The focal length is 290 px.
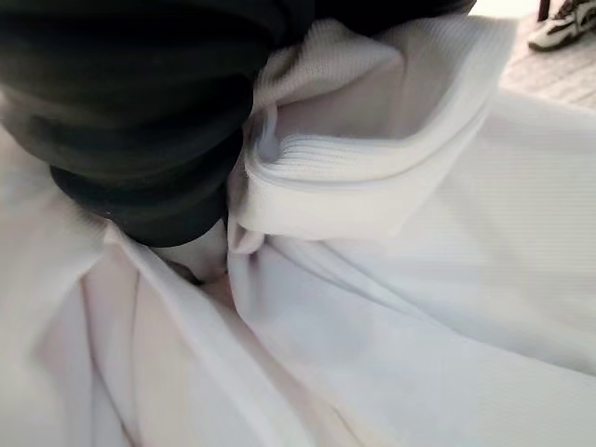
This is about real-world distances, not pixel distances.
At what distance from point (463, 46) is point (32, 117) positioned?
9.6cm

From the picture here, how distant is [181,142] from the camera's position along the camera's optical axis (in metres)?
0.064

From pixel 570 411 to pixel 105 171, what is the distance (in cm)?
15.4

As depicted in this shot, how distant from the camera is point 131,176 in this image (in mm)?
69

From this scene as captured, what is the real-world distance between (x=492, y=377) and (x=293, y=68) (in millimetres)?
110

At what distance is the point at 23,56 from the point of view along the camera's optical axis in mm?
46

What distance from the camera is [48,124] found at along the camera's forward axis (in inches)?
2.42

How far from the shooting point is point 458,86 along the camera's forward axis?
69 millimetres

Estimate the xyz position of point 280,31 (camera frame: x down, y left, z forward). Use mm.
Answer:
(-40, 1, 58)

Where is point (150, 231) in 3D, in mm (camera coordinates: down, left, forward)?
(-1, 34, 73)

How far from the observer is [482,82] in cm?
7.1

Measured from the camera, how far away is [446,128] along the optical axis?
0.234 ft

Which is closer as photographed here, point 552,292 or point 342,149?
point 342,149

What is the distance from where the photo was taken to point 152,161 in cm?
6.5

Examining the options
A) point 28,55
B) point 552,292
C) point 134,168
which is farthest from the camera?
point 552,292

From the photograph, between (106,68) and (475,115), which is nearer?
(106,68)

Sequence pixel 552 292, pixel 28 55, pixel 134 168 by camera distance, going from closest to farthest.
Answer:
pixel 28 55 → pixel 134 168 → pixel 552 292

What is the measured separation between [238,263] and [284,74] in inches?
2.04

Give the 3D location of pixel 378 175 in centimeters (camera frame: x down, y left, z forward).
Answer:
(-1.5, -2.3, 7.2)

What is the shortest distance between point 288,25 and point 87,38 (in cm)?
3.6

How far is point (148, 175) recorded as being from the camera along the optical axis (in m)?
0.071

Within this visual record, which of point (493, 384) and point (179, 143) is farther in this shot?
point (493, 384)
